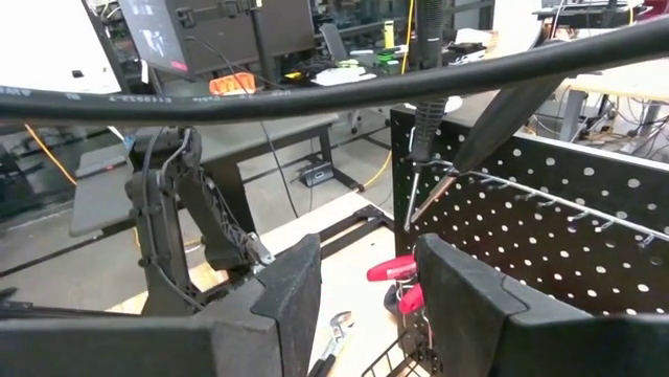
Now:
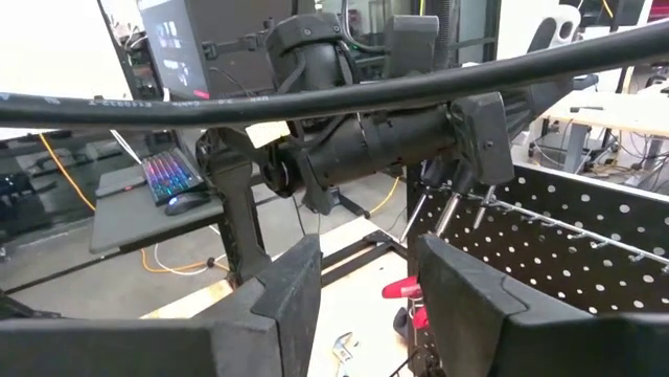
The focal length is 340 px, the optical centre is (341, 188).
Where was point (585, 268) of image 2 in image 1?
[585, 249]
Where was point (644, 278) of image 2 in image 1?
[651, 260]
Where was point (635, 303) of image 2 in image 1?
[639, 286]
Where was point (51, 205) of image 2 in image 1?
[41, 186]
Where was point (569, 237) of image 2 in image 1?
[568, 215]
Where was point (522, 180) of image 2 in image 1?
[517, 152]
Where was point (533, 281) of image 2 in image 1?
[528, 262]
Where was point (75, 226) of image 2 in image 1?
[67, 207]
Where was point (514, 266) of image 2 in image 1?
[508, 246]
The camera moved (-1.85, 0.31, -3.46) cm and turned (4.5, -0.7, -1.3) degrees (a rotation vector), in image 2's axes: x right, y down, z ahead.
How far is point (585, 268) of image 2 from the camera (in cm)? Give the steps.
Same point in image 1: (585, 249)
Lens distortion: small
Without the rotation = (585, 249) rotated by (-4.5, 0.7, 1.3) degrees = (594, 283)
Disparity in y = 283 - 268 = 15 px
Pixels from centre = 283 - 188 = 95 px
Depth = (focal length * move down - pixels from centre * move ahead) / disparity = (340 * 0.31 - 95 * (-3.46)) / 15 = (105.4 - (-328.7)) / 15 = 434.1 / 15 = 28.9 cm
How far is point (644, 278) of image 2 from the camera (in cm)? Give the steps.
Same point in image 1: (651, 260)
Lens distortion: small
Without the rotation = (651, 260) rotated by (-4.5, 0.7, 1.3) degrees = (663, 297)
Disparity in x = 663 - 644 = 19 px
Pixels from centre = 663 - 341 = 322 px
Depth = (focal length * move right - pixels from centre * move ahead) / disparity = (340 * (-1.85) - 322 * (-3.46)) / 19 = (-629 - (-1114.12)) / 19 = 485.12 / 19 = 25.5 cm
